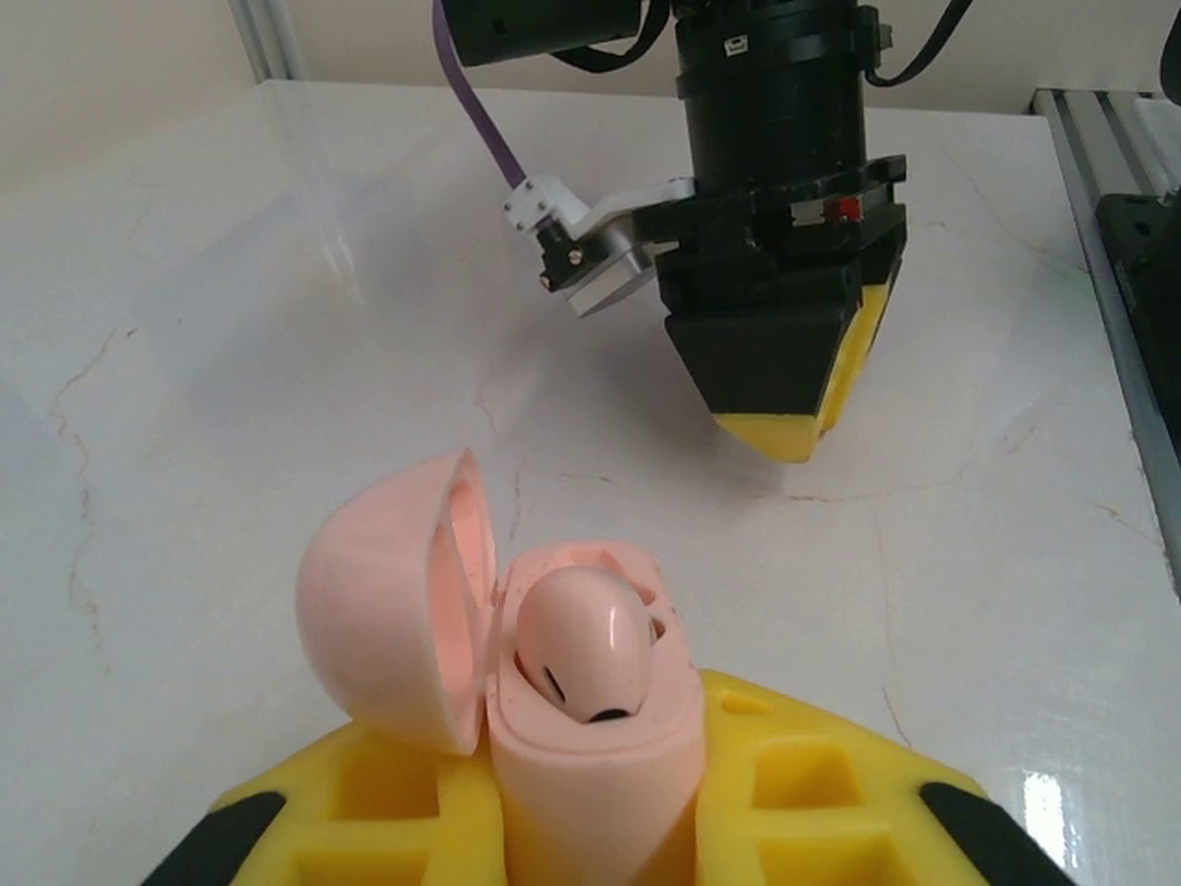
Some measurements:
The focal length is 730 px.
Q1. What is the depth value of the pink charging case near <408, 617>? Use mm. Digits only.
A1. 61

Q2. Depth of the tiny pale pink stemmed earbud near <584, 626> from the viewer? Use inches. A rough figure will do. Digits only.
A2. 3

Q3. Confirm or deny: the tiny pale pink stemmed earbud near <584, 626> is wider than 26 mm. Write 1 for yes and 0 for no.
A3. 0

